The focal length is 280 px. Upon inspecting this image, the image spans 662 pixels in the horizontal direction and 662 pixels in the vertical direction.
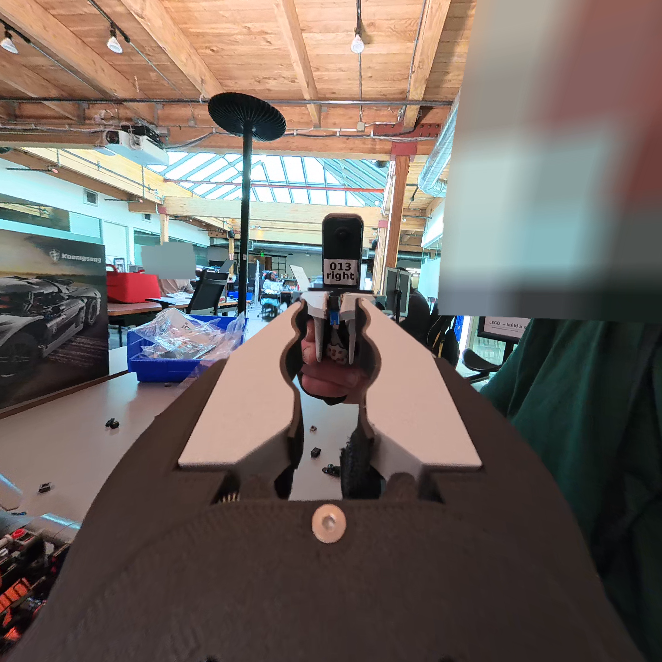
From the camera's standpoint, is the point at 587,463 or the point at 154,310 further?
the point at 154,310

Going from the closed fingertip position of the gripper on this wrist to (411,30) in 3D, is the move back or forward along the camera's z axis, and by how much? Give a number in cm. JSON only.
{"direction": "forward", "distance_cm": 246.3}

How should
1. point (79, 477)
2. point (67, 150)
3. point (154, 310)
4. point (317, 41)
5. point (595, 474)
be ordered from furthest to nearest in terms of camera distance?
point (67, 150), point (317, 41), point (154, 310), point (79, 477), point (595, 474)

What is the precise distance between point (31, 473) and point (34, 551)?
0.16 metres

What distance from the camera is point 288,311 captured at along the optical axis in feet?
0.39

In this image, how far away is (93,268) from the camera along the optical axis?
20.33 inches

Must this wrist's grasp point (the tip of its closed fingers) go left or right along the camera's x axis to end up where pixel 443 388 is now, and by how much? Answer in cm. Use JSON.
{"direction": "right", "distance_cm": 3.3}

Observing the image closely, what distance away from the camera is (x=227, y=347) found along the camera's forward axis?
590 mm

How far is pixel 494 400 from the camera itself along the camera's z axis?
38.3cm

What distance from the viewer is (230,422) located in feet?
0.24

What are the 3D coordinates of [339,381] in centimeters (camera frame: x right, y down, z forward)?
(0.8, 5.0, 27.7)

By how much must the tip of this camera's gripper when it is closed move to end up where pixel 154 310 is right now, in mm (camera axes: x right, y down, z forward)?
(-1415, -152, 2080)

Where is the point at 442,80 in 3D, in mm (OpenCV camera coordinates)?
(1264, -2833, 3137)

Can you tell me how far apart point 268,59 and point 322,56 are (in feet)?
2.03

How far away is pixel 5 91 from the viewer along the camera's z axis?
387.1 centimetres

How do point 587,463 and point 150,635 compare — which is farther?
point 587,463

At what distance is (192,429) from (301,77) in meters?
3.96

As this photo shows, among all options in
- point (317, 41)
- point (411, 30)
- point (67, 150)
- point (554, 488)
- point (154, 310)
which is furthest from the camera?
point (67, 150)

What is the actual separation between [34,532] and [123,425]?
23.4 centimetres

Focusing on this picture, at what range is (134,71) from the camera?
3418 mm

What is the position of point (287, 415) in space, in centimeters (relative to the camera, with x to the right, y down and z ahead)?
(-1.2, 2.2, 7.4)

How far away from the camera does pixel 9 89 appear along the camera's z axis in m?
3.83

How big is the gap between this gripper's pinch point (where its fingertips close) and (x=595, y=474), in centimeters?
27.6

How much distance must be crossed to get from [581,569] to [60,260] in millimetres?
663

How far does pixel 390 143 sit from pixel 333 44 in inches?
52.86

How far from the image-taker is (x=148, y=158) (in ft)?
13.22
